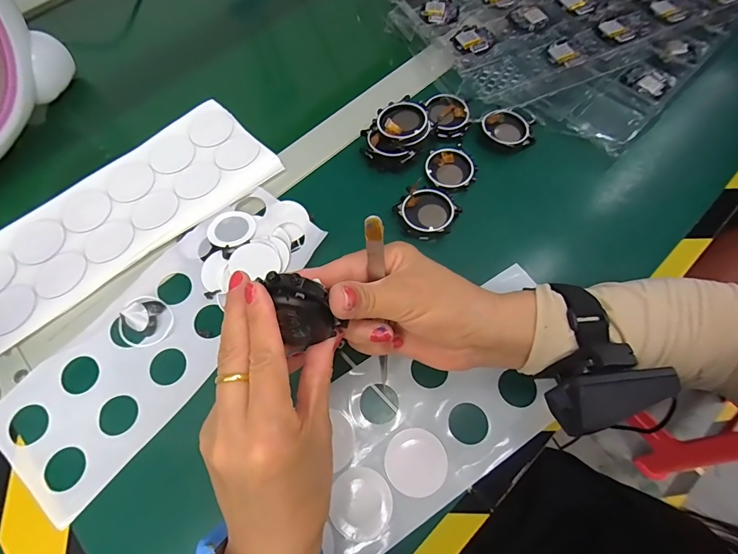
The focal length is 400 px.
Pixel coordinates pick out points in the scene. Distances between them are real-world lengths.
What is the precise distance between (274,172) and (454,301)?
235mm

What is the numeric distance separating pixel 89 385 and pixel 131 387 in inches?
1.28

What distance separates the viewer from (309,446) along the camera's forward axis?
193 mm

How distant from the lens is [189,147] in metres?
0.397

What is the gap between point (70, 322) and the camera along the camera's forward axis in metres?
0.330

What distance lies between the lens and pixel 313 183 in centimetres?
38.3

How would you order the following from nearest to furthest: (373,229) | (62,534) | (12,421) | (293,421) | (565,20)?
(293,421) → (373,229) → (62,534) → (12,421) → (565,20)

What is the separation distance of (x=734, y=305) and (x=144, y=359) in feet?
1.379

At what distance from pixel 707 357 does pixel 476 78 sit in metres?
0.312

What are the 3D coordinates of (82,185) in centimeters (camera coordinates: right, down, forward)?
(-27.2, -8.7, 38.1)

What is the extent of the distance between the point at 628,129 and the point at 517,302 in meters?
0.288

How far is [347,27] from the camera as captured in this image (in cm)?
73.6

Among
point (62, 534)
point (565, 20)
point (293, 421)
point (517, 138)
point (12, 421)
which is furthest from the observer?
point (565, 20)

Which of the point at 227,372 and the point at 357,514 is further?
the point at 357,514

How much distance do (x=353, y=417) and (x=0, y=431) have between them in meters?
0.261

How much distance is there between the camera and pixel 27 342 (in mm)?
323

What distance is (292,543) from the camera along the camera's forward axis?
0.190 meters

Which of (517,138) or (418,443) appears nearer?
(418,443)

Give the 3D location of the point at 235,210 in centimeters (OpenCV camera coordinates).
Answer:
(-12.0, -6.0, 36.0)

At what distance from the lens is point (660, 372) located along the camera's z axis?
23.2cm

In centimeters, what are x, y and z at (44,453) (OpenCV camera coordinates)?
(-23.3, 12.7, 28.9)

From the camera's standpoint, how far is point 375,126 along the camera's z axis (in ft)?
1.185

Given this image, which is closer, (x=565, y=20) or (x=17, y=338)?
(x=17, y=338)
